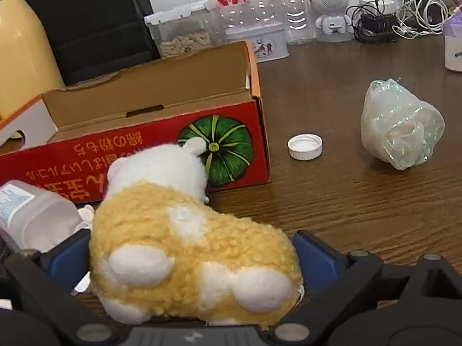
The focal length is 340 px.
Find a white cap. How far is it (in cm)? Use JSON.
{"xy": [305, 147], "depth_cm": 27.4}
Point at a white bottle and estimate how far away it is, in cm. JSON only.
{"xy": [31, 212], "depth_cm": 18.2}
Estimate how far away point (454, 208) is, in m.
0.171
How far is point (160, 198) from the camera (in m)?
0.129
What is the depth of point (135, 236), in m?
0.115
